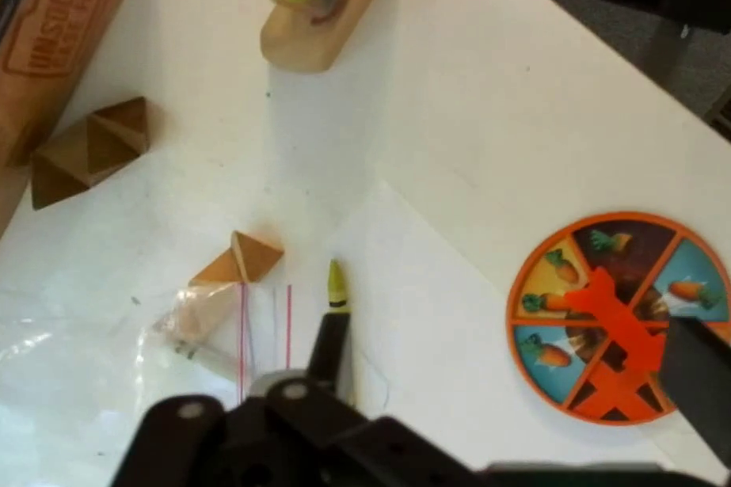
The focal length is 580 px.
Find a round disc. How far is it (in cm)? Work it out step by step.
Pixel: (600, 336)
Opposite edges: (545, 399), (688, 228)
Apparent size = sqrt((688 - 545)^2 + (399 - 228)^2) = 223 px
True size ≈ 9.6 cm
Depth = focal length * true size / apparent size = 580 * 9.6 / 223 = 25.0 cm
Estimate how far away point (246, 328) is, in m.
0.278
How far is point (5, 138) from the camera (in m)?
0.236
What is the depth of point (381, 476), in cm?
8.5
